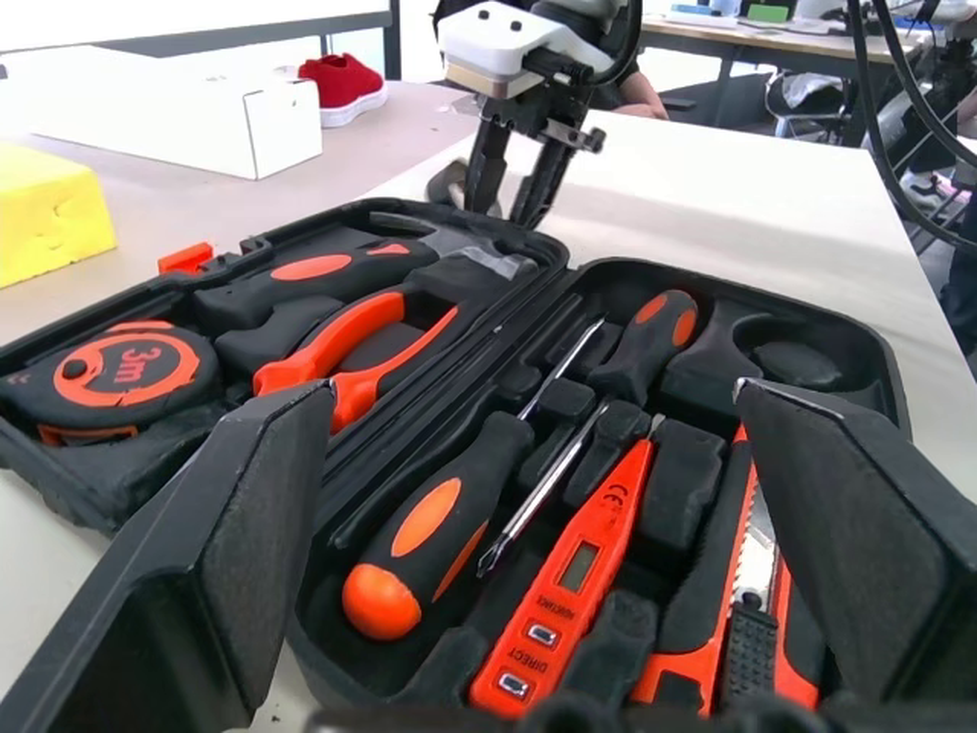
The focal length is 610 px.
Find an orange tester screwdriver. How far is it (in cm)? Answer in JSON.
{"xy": [527, 663], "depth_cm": 13.8}
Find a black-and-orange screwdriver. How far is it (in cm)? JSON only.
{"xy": [419, 550], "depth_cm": 15.9}
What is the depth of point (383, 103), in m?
0.713
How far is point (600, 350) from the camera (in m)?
0.260
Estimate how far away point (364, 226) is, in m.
0.347
